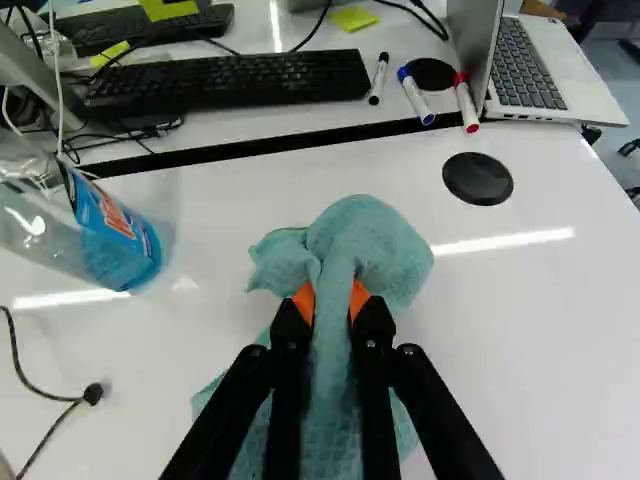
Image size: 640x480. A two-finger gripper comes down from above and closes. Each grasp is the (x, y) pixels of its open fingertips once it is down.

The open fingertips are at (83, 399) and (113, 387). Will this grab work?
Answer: Yes

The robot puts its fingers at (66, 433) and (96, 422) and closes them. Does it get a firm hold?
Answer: No

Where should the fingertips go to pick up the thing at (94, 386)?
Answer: [[80, 400], [116, 386]]

